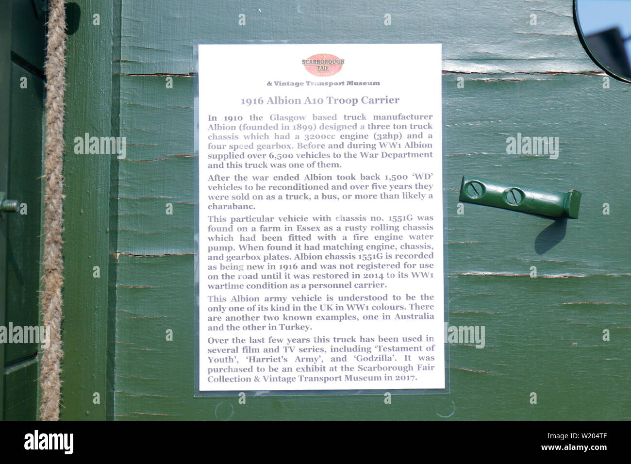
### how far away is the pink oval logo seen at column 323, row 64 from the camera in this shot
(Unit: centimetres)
49.2 cm

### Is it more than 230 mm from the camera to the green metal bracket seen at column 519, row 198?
yes

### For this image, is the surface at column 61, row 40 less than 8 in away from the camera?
no

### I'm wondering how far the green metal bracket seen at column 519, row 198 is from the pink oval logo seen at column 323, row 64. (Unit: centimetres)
20.3 cm

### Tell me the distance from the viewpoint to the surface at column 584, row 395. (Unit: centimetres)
49.2 cm

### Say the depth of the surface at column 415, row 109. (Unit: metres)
0.492 m

